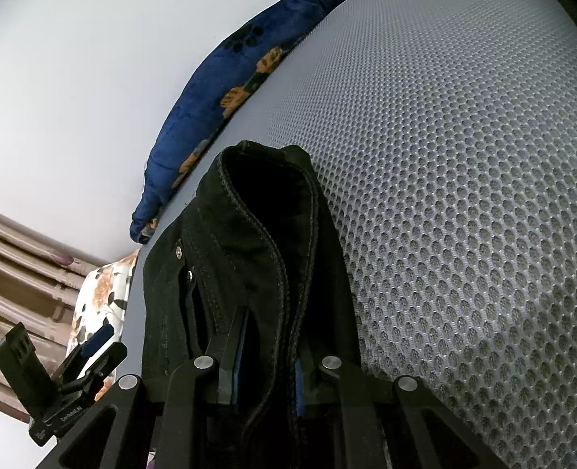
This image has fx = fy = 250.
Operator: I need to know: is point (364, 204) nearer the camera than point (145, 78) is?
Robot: Yes.
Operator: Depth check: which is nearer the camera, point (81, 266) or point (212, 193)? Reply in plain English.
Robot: Point (212, 193) is closer.
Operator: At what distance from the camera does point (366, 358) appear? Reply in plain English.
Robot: The camera is 9.2 centimetres from point (366, 358).
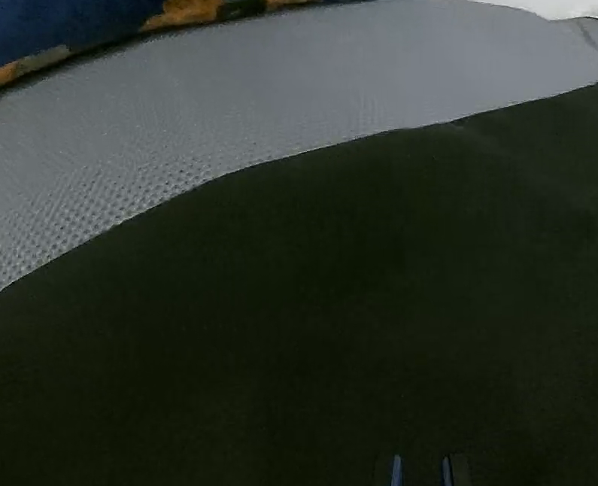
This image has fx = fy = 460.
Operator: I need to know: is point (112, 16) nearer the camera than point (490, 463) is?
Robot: No.
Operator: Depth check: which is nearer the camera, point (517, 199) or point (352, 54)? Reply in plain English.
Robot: Point (517, 199) is closer.
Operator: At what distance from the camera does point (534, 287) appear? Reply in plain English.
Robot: The camera is 18.6 centimetres from point (534, 287).
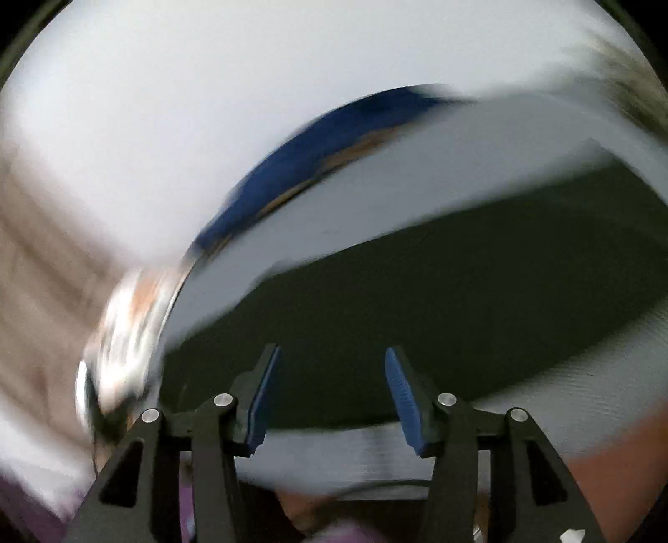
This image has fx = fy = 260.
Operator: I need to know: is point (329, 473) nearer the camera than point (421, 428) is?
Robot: No.
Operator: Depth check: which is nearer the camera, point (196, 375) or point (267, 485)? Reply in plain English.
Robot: Point (267, 485) is closer.
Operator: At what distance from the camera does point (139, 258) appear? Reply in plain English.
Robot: The camera is 95.9 centimetres from point (139, 258).
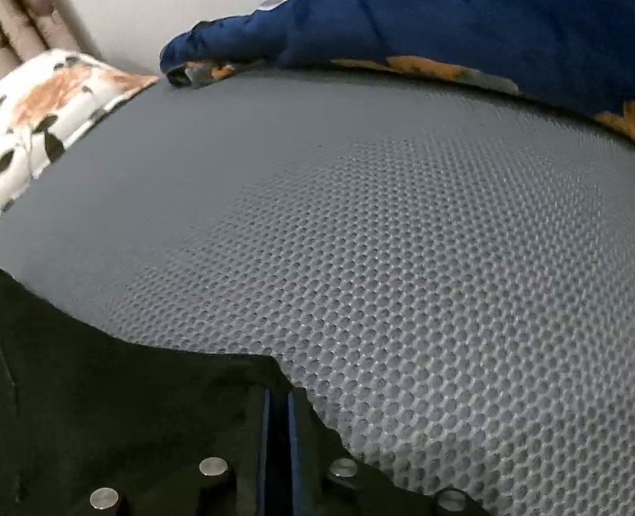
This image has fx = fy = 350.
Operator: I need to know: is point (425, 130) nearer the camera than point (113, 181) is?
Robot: Yes.
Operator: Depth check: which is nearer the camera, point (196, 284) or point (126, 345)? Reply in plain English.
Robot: Point (126, 345) is closer.
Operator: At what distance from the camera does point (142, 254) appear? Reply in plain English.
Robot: The camera is 20.0 centimetres from point (142, 254).
